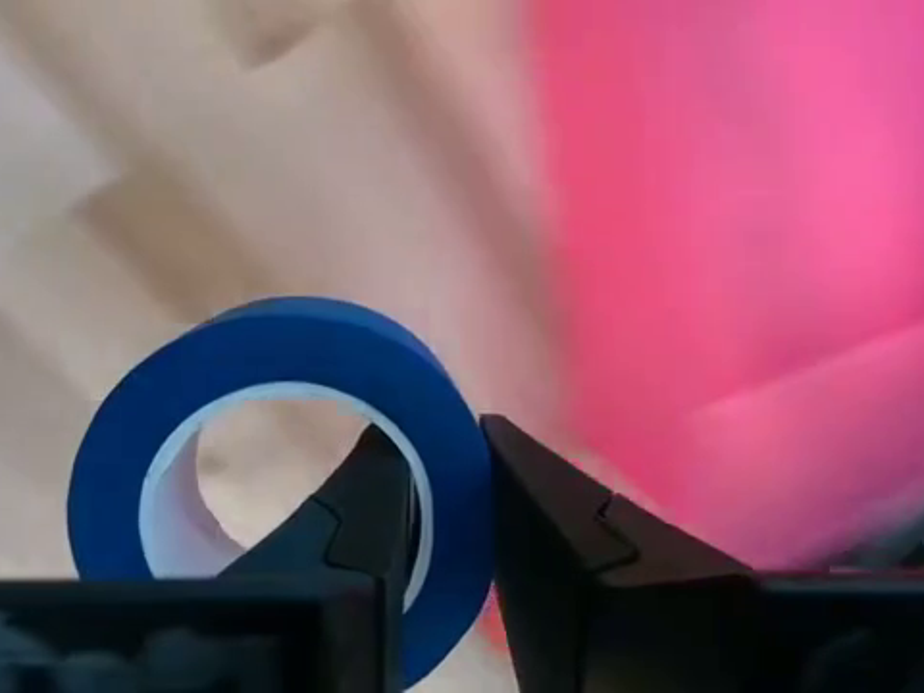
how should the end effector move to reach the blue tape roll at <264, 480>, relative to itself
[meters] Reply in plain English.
Relative to the gripper's fingertips, the blue tape roll at <264, 480> is positioned 0.049 metres left, 0.047 metres down and 0.062 metres forward.
